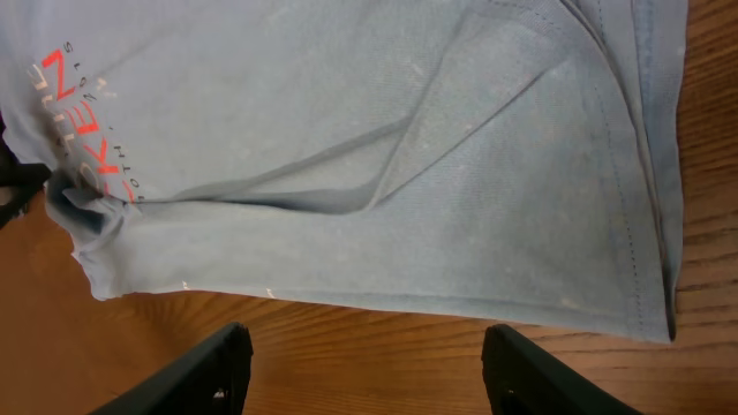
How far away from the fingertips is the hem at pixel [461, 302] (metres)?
0.139 m
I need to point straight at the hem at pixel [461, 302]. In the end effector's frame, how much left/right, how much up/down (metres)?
right: 0.056 m, down: 0.072 m
